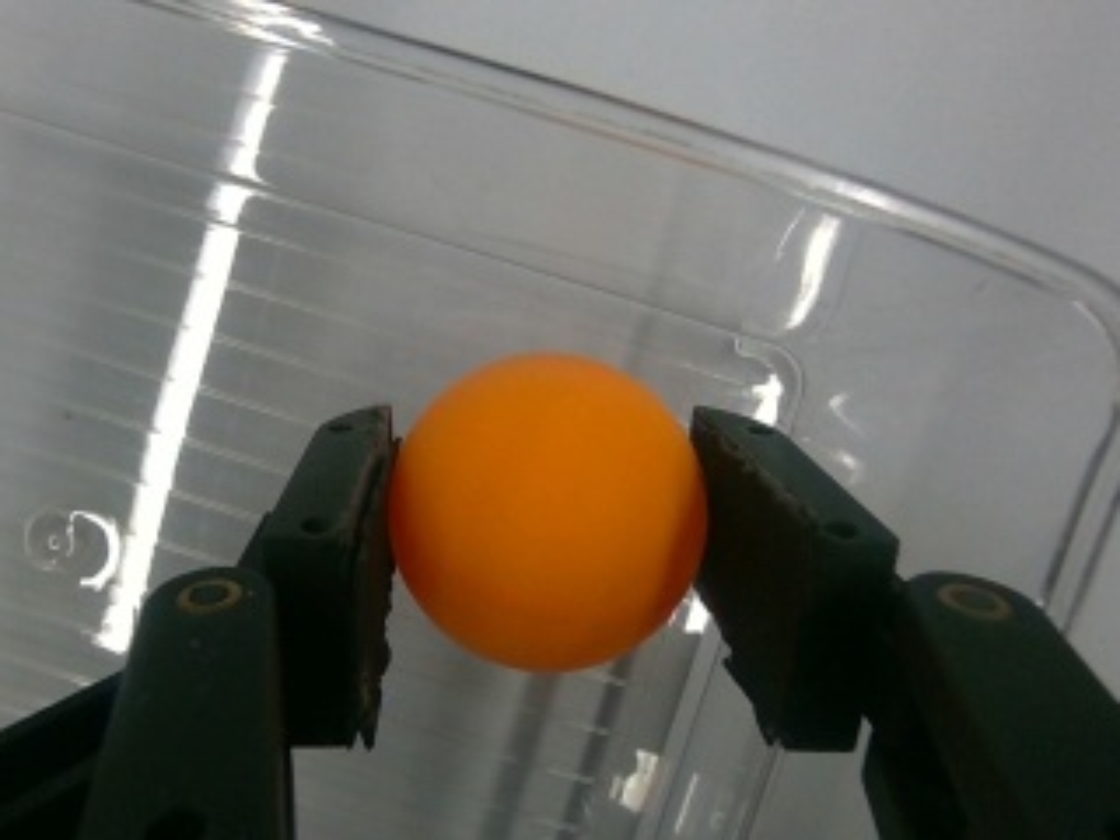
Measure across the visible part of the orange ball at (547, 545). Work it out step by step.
Actual size ≈ 3.5 cm
Edges: (547, 355), (547, 670)
Size in pixels = 670 - 355 = 315 px
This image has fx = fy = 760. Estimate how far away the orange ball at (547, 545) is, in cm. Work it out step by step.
Depth = focal length * actual size / size in pixels = 760 * 3.5 / 315 = 8.4 cm
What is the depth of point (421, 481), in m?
0.083
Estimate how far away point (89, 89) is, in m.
0.149
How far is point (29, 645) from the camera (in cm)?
15.6
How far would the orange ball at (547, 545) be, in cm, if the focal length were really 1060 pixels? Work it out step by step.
Depth = focal length * actual size / size in pixels = 1060 * 3.5 / 315 = 11.8 cm
